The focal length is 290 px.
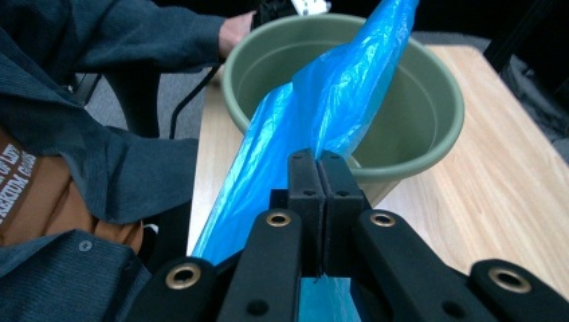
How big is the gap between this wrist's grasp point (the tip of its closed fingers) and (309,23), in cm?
26.9

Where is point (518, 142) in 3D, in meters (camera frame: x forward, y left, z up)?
(0.502, -0.407, 0.031)

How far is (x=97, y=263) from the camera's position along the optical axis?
0.329m

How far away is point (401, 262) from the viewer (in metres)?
0.057

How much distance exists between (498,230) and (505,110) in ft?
0.882

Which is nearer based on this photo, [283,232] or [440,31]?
[283,232]

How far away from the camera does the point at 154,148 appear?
0.462 metres

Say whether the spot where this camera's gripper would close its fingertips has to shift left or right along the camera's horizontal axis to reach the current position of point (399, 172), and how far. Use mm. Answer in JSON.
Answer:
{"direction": "right", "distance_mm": 74}

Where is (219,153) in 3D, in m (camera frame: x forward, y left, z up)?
(0.453, 0.100, 0.011)

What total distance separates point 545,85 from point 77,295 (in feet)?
6.383

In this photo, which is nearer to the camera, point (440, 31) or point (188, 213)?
point (188, 213)

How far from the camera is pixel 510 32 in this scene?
50.96 inches

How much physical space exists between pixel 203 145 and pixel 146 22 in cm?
20.1

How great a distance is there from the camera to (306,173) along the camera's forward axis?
0.093 m

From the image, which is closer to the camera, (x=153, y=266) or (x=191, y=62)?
(x=153, y=266)

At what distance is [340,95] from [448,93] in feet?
0.637

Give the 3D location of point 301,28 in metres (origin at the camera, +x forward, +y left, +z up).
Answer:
(0.329, -0.020, 0.149)

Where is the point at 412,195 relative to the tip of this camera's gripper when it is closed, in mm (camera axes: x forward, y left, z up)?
(316, -181, -44)

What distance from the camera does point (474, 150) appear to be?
48.5cm

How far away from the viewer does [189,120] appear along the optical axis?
4.386 ft

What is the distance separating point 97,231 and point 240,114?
26.1 cm

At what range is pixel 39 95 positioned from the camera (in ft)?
1.127

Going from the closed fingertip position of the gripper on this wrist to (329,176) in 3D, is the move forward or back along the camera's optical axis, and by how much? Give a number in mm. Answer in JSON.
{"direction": "back", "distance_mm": 23}

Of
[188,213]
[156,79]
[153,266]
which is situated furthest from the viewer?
[156,79]

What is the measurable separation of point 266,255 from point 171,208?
39.2cm

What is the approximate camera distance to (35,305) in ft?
0.953

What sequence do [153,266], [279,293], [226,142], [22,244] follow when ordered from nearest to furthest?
[279,293], [22,244], [153,266], [226,142]
